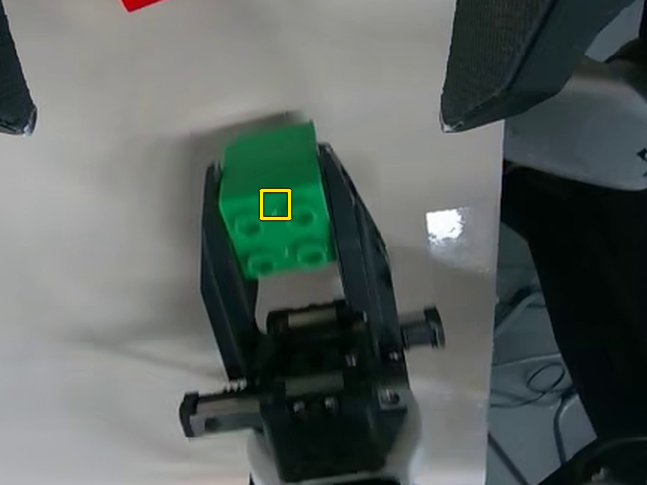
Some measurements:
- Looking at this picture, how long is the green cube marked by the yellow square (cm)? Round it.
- roughly 5 cm
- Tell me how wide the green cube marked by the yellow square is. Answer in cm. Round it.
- roughly 3 cm
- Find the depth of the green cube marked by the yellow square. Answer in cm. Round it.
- roughly 17 cm
